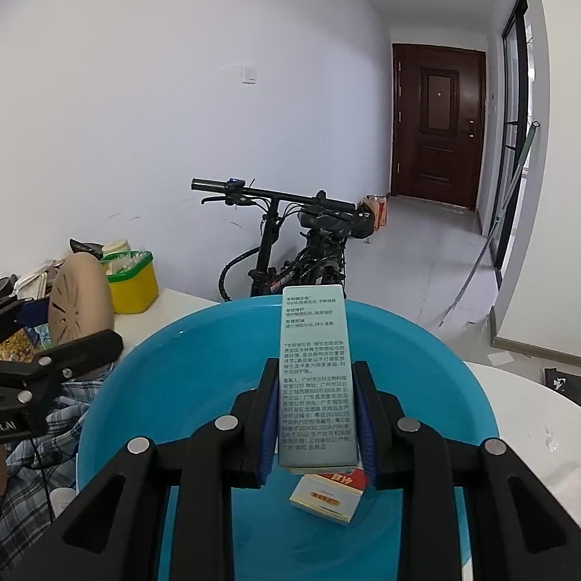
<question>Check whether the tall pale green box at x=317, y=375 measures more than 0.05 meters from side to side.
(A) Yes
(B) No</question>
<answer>B</answer>
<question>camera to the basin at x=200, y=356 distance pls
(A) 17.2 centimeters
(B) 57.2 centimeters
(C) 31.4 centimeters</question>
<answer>C</answer>
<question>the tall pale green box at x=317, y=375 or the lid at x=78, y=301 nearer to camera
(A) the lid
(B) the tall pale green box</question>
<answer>B</answer>
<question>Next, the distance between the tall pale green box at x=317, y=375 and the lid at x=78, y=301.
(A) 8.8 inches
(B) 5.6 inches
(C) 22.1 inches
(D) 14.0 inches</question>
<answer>B</answer>
